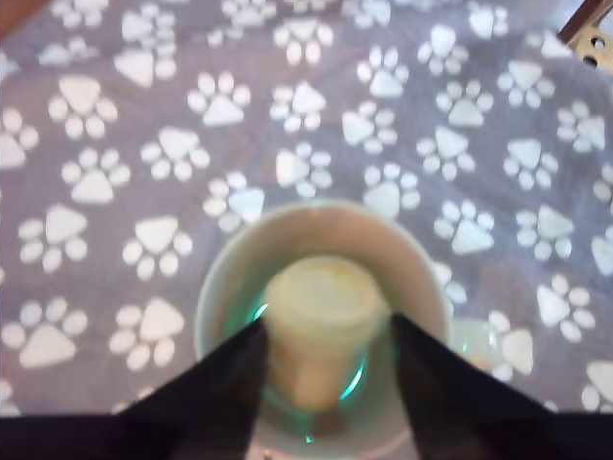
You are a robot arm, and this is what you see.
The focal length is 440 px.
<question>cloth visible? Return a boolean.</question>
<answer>True</answer>
